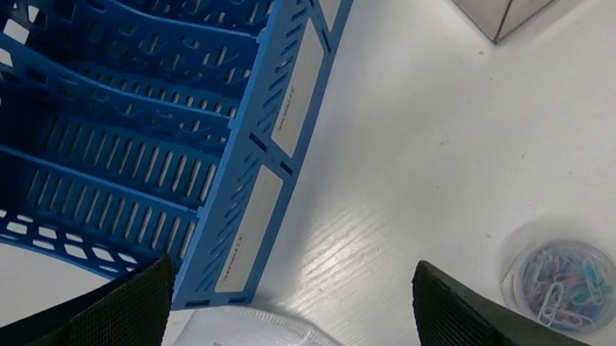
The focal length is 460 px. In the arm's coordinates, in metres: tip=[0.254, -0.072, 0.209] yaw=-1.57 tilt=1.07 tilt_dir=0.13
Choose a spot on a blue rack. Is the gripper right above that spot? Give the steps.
Blue rack: at (131, 78)
Spot straight below the gripper: (365, 283)
Gap right in the picture ≈ -0.207 m
Gap up in the picture ≈ 0.182 m
Picture right, in the arm's axes = (cos(yaw), sin(yaw)) = (cos(-1.57), sin(-1.57)) = (0.001, -1.000)
Picture up, in the arm's axes = (-sin(yaw), cos(yaw)) = (1.000, 0.001)
Move = gap right · picture right + gap up · picture up = -0.207 · (0.001, -1.000) + 0.182 · (1.000, 0.001) = (0.182, 0.207) m
New position = tip + move = (0.254, -0.072) + (0.182, 0.207) = (0.436, 0.135) m
Length of the move = √(0.182² + 0.207²) = 0.276 m
Lined up (within 0.02 m)? 0.276 ≥ 0.02, so no
